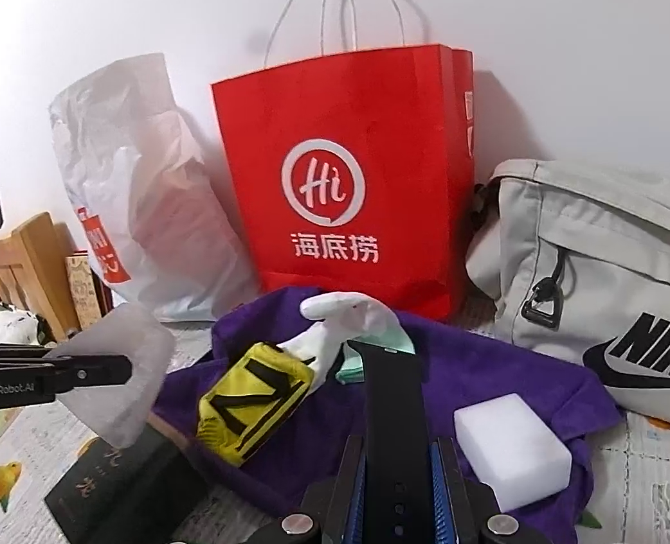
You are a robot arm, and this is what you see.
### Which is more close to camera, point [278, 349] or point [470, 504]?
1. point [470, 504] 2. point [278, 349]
1. point [470, 504]

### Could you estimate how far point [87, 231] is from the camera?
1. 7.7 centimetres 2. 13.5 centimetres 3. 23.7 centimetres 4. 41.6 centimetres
4. 41.6 centimetres

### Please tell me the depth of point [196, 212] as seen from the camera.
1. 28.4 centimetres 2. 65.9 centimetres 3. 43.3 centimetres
3. 43.3 centimetres

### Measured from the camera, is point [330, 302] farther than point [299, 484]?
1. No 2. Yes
2. Yes

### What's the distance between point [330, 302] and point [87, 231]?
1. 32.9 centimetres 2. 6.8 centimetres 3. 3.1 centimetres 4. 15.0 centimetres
1. 32.9 centimetres

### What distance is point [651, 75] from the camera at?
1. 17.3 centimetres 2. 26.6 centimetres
2. 26.6 centimetres

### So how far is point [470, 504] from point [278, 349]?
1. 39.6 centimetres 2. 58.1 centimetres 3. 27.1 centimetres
3. 27.1 centimetres

